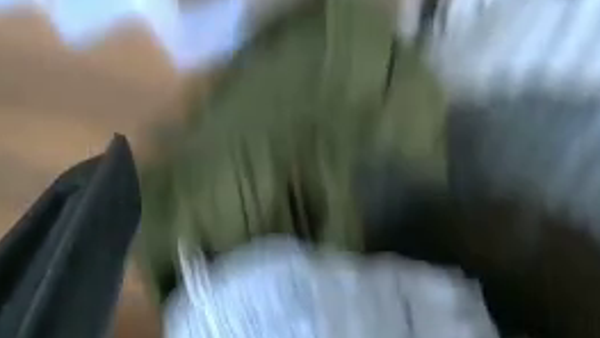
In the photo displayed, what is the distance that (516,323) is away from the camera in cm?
77.7

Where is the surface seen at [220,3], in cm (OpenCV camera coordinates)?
(-10.3, -22.0, 101.9)

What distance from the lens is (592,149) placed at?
72.6cm

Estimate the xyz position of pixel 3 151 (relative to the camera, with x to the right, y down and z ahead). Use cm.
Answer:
(-33.7, -1.9, 88.4)

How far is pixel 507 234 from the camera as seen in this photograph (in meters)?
0.797

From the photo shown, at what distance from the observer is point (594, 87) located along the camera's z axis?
26.88 inches

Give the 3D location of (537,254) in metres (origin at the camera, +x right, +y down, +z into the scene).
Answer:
(0.259, 0.093, 0.785)

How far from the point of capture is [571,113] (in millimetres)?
709

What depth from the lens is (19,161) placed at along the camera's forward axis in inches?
34.53

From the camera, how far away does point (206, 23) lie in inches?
39.69

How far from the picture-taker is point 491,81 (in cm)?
66.8

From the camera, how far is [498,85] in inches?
26.66
